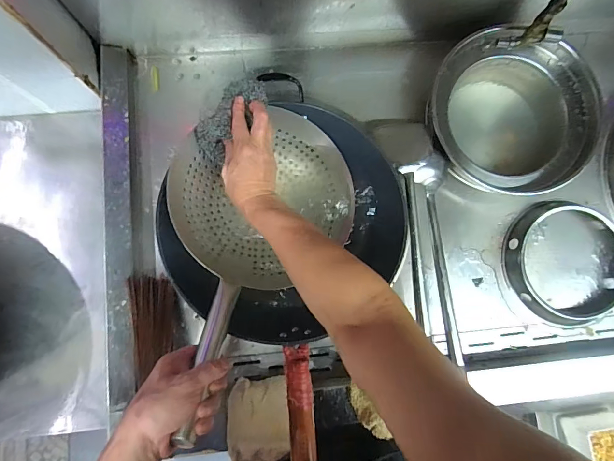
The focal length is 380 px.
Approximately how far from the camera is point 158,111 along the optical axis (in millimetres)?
757

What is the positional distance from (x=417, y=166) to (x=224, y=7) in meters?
0.49

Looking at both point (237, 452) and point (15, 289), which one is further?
point (15, 289)

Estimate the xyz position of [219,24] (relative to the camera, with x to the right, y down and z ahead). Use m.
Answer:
(-0.170, -0.403, 0.762)

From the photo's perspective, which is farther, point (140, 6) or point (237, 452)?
point (140, 6)

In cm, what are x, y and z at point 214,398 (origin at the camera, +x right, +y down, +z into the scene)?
(-11.0, 20.0, 45.9)

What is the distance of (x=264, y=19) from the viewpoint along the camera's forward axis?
75.5 cm

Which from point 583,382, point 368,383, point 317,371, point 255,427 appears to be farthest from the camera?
point 583,382

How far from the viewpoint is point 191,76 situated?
762 millimetres

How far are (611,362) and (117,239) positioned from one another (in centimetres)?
137.1

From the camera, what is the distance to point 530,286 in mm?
686

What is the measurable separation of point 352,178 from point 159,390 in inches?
17.09

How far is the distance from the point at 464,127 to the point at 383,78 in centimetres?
19.7

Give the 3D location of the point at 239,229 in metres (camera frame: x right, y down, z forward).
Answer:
(-0.115, -0.002, 0.663)

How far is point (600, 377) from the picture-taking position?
3.744 feet

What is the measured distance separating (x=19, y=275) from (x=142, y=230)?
0.24m

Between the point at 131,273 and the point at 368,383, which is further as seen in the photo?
the point at 131,273

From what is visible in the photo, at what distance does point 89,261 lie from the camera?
753 millimetres

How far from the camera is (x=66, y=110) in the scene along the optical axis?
0.80 meters

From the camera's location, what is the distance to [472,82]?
72.9 cm

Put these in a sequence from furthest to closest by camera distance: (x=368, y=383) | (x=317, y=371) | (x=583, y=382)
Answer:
(x=583, y=382) > (x=317, y=371) > (x=368, y=383)

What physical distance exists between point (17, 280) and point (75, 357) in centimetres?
17.9

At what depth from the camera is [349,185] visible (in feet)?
2.18
